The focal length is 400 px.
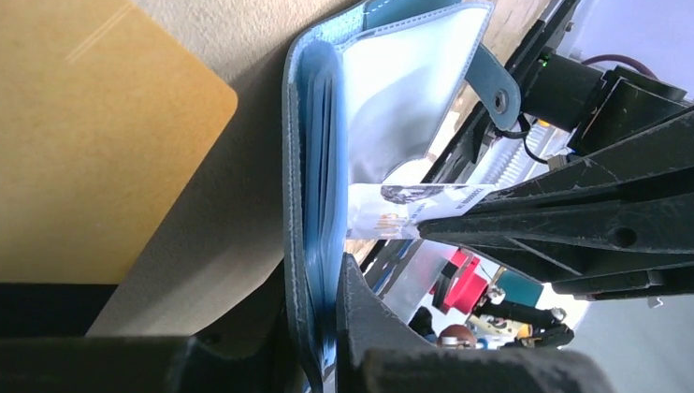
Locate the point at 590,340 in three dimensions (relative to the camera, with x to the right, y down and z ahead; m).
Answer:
(1.537, 0.906, 2.527)

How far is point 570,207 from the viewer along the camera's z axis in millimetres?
165

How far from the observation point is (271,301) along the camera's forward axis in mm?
93

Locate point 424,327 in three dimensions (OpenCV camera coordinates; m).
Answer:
(0.226, 0.382, 1.180)

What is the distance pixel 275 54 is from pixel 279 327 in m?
0.068

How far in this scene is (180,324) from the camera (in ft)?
0.449

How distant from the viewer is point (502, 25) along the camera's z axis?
275 mm

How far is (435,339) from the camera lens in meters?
1.202

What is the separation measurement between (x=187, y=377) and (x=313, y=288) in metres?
0.059

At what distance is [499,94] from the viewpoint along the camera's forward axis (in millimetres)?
176

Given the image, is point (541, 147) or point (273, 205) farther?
point (541, 147)

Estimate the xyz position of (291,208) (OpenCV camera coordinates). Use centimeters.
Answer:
(-1.2, 0.3, 8.8)

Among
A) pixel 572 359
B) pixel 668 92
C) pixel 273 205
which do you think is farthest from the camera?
pixel 668 92

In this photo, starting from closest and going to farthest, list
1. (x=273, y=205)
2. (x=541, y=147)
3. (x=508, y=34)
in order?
(x=273, y=205) → (x=508, y=34) → (x=541, y=147)

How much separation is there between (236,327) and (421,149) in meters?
0.137

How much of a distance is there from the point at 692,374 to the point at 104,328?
3245 millimetres

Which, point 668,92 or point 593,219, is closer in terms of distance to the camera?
point 593,219

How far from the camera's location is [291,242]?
85mm

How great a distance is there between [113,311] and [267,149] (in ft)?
0.202

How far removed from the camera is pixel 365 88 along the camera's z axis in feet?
0.437

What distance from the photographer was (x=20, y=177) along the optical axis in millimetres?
42

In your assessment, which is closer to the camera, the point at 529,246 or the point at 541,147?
the point at 529,246

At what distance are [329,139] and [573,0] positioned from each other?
0.425 m
